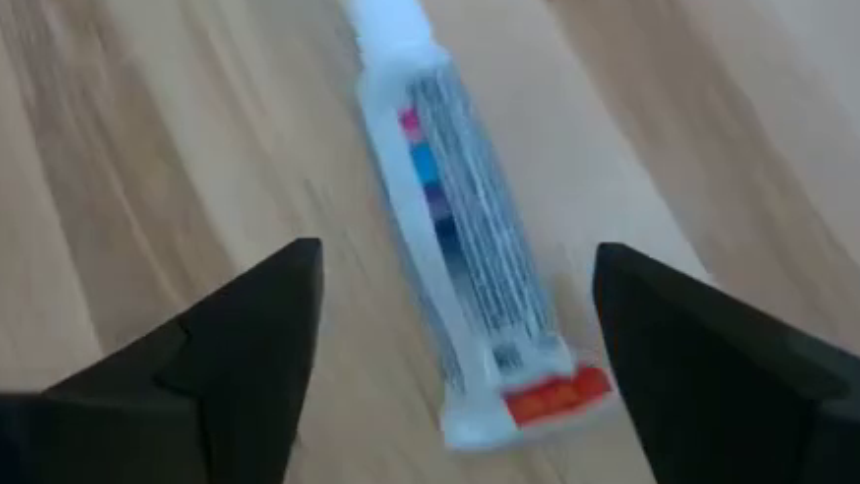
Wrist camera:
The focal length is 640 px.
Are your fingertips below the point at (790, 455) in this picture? no
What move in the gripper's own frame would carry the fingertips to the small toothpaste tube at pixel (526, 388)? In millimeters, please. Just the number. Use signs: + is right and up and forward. (15, -30, 5)
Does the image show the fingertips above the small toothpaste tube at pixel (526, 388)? yes
